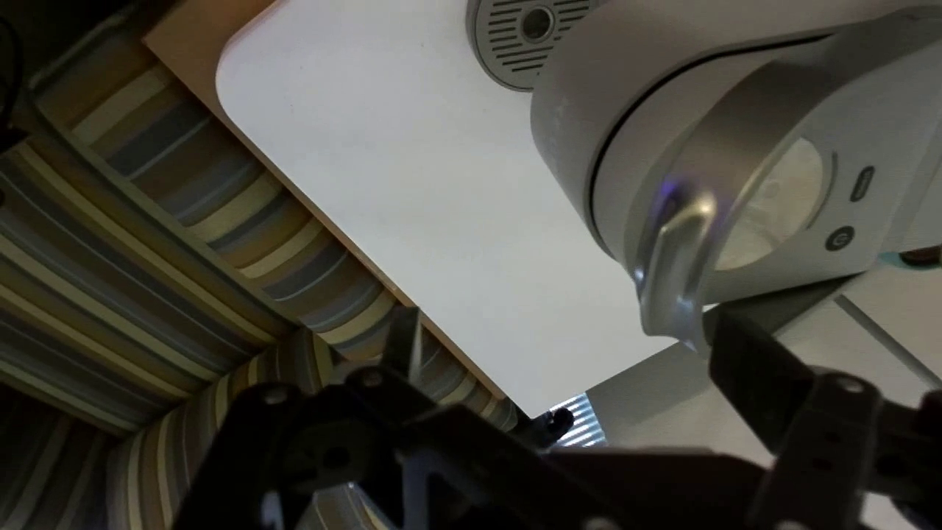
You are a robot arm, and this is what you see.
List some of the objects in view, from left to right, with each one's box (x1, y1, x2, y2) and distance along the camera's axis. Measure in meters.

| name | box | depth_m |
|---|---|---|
| striped couch | [0, 13, 516, 530] | 0.837 |
| white coffee machine | [467, 0, 942, 350] | 0.171 |

